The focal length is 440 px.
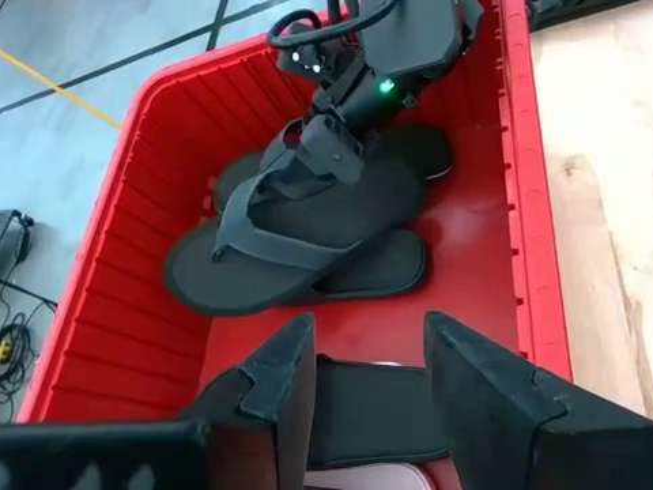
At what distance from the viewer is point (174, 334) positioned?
1.749ft

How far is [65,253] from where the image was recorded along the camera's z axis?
237.0 centimetres

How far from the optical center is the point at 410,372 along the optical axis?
426 millimetres

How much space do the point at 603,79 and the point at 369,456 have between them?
0.488m

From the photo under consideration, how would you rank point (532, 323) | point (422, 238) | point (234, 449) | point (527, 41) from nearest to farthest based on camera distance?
1. point (234, 449)
2. point (532, 323)
3. point (527, 41)
4. point (422, 238)

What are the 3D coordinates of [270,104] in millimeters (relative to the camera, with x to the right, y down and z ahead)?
(-69, -173, 544)

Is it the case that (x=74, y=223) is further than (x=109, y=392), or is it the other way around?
(x=74, y=223)

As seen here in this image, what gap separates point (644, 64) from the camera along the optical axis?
49.1 cm

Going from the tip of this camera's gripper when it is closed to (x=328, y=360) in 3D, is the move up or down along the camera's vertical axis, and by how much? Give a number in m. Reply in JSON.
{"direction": "down", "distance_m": 0.095}

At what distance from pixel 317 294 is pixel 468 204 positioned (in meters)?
0.200

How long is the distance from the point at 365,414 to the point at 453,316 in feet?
0.442

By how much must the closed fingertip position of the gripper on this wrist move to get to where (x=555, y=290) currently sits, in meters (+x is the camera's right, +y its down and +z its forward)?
(0.119, 0.006, 0.137)

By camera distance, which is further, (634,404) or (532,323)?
(634,404)

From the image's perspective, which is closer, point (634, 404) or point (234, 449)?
point (234, 449)

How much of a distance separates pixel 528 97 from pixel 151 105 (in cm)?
42.2

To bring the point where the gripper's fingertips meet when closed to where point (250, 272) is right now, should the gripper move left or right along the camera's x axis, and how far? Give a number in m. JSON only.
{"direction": "left", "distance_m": 0.087}

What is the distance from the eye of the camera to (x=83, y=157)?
2734 millimetres

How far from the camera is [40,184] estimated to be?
2.825 metres

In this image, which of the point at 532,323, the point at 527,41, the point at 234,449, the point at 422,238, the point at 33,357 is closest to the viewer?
the point at 234,449

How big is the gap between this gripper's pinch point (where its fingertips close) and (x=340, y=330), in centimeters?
40.5

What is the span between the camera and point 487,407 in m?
0.071

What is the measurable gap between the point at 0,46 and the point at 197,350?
5.253m

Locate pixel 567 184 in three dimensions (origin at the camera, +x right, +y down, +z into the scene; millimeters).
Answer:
(260, -65, 471)

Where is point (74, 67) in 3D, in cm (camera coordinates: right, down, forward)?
(-194.3, -136.6, 338.3)

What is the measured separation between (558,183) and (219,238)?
1.196 ft

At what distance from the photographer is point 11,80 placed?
3.815 metres

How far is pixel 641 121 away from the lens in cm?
46.5
